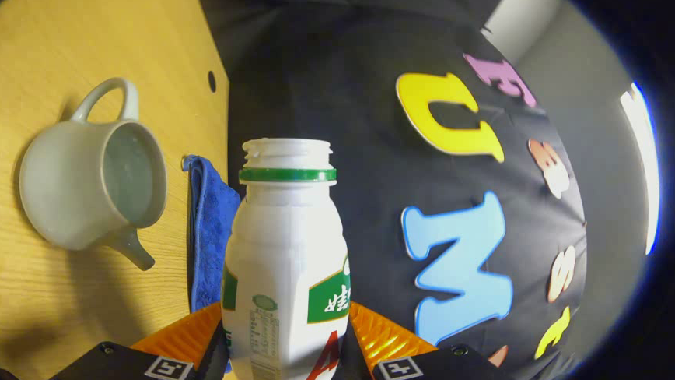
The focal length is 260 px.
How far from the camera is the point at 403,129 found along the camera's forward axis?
54.2 cm

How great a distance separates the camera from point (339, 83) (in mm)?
547

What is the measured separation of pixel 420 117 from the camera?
1.825 feet

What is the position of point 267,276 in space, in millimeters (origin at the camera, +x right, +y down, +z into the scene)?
(-24, 35, 81)

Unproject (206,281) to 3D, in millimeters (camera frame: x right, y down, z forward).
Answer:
(-162, 135, 265)

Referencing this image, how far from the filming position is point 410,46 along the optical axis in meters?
0.579

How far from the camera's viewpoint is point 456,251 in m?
0.465

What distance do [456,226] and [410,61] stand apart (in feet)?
1.613

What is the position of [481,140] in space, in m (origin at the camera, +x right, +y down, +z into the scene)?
(0.394, -0.146, 0.572)

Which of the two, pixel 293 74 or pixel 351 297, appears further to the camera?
pixel 293 74

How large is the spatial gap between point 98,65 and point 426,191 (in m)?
0.573

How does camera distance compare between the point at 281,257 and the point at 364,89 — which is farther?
the point at 364,89

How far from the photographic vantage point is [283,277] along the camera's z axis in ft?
0.266

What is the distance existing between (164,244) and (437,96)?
693mm

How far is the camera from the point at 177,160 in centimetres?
28.7

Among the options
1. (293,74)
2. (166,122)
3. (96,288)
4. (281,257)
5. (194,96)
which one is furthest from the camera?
(293,74)

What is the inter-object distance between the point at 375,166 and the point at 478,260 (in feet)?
1.093

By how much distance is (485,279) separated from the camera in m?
0.460

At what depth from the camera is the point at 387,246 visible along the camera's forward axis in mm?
457

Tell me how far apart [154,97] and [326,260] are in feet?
1.032

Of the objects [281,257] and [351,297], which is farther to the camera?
[351,297]

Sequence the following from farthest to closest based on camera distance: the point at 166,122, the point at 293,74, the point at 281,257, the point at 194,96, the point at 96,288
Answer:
the point at 293,74 > the point at 194,96 > the point at 166,122 > the point at 96,288 > the point at 281,257

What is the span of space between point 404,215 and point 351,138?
0.688 ft
